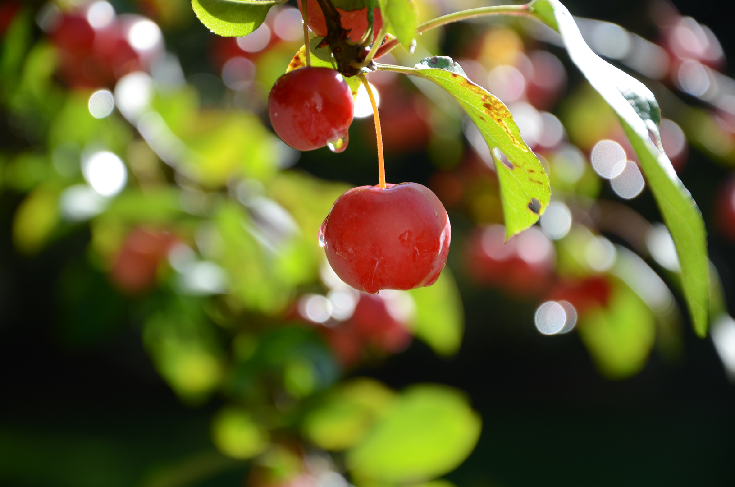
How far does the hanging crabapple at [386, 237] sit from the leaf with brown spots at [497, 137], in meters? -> The distance is about 0.025 meters.
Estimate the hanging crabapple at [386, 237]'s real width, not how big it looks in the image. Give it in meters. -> 0.022 meters
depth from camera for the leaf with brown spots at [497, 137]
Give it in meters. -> About 0.161 meters.
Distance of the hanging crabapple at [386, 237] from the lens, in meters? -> It's 0.167 meters away.
